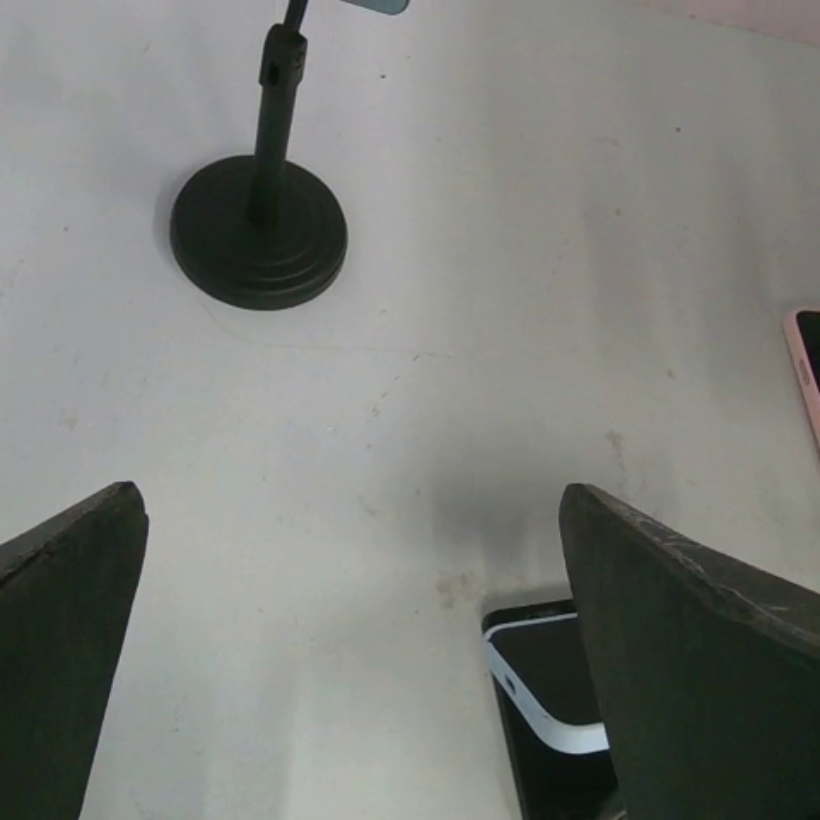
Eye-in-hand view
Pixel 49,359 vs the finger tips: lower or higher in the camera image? higher
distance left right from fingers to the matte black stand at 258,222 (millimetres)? 57 millimetres left
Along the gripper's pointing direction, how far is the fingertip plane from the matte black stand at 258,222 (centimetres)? 29.9 centimetres
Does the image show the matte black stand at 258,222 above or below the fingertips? above
